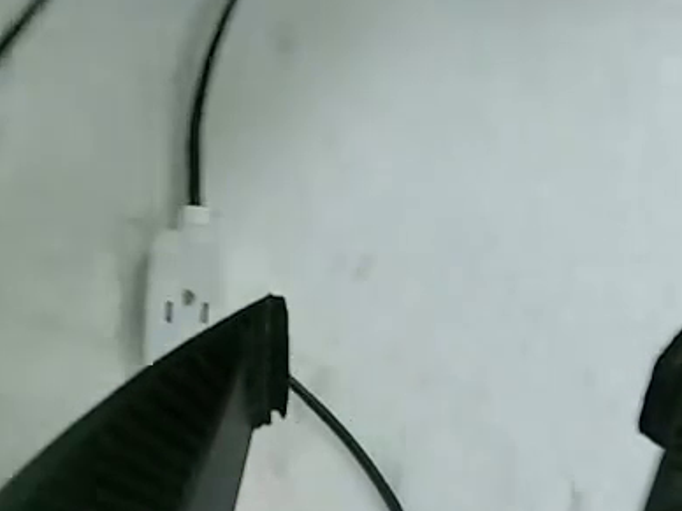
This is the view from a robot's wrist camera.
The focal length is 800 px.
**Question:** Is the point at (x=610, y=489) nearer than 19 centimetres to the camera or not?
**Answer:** No.

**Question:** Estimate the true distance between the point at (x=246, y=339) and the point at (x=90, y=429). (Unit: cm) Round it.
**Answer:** The distance from the point at (x=246, y=339) to the point at (x=90, y=429) is 3 centimetres.

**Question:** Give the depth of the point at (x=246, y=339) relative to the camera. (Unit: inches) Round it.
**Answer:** From where the picture was taken, the point at (x=246, y=339) is about 5 inches away.

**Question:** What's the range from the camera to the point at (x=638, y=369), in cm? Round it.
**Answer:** The distance from the camera to the point at (x=638, y=369) is 28 centimetres.

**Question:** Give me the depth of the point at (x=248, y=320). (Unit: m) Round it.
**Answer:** The point at (x=248, y=320) is at a depth of 0.13 metres.

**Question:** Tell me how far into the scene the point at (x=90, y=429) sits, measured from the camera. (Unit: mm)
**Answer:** The z-distance from the camera to the point at (x=90, y=429) is 101 millimetres.

